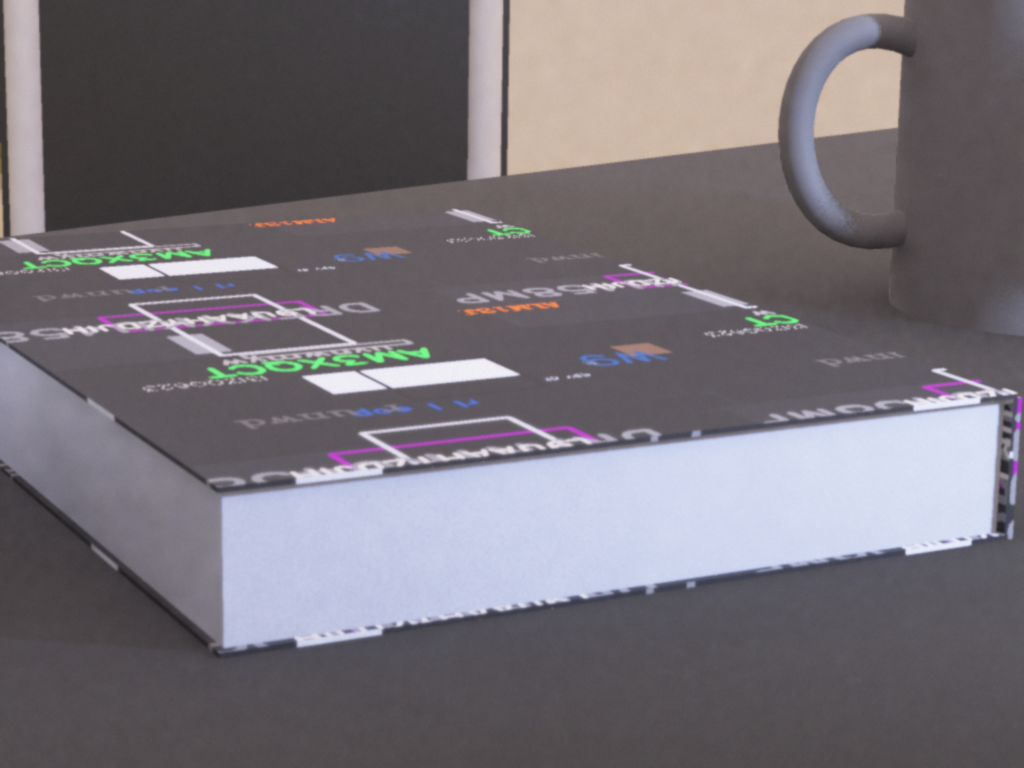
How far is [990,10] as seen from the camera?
0.643m

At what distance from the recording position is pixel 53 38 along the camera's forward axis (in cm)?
196.8

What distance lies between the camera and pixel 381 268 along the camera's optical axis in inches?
22.77

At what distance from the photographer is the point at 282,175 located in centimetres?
202.0

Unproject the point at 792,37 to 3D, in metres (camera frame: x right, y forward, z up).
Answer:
(0.396, 3.413, 0.489)

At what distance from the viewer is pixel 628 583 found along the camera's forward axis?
43.2 cm

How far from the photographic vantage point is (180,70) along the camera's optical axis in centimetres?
198.8

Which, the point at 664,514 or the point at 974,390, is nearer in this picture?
the point at 664,514

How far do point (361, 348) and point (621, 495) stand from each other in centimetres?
8.5

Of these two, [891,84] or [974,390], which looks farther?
[891,84]

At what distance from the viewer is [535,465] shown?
0.418m

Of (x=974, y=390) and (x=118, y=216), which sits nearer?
(x=974, y=390)

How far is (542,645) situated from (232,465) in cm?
6.0

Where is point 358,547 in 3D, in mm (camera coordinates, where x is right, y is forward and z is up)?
(-26, 405, -27)

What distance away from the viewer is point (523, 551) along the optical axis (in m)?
0.420

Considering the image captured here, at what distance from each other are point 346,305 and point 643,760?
0.658 feet

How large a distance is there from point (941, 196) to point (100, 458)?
29.7 centimetres
